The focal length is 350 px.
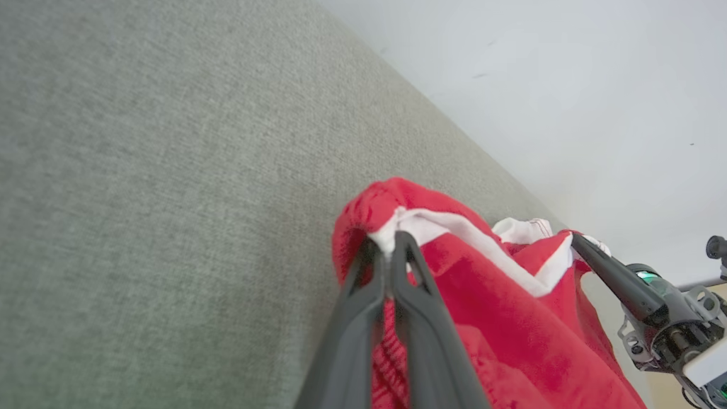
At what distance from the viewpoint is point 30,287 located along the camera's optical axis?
8.6 cm

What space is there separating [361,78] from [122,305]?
0.664 ft

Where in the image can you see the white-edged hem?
(387, 250)

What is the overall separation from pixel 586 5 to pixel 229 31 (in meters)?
0.383

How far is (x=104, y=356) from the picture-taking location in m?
0.091

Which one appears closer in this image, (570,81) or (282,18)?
(282,18)

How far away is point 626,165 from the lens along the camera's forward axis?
588 millimetres

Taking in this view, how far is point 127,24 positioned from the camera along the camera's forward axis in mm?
135

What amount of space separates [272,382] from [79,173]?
8.7cm

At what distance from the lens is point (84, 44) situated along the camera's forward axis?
12.0cm

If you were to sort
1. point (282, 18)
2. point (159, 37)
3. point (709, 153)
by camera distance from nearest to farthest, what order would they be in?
1. point (159, 37)
2. point (282, 18)
3. point (709, 153)

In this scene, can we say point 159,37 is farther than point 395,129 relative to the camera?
No

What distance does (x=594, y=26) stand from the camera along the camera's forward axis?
0.374 m

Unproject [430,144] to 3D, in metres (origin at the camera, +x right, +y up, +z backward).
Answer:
(0.055, 0.048, -0.278)

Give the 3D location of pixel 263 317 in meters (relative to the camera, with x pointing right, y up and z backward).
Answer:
(-0.034, -0.039, -0.123)

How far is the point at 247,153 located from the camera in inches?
5.77

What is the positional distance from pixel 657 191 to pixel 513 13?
0.542 m

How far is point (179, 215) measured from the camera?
117 millimetres
